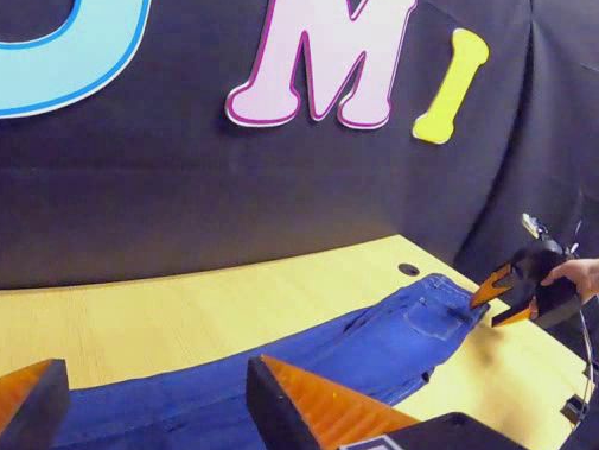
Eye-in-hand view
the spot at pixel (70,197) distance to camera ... 0.357 meters
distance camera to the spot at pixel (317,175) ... 0.568 meters
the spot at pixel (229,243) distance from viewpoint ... 0.561 meters
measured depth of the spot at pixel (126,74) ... 0.299 meters
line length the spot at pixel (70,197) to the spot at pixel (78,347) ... 0.217 meters
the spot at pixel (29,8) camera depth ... 0.202 meters
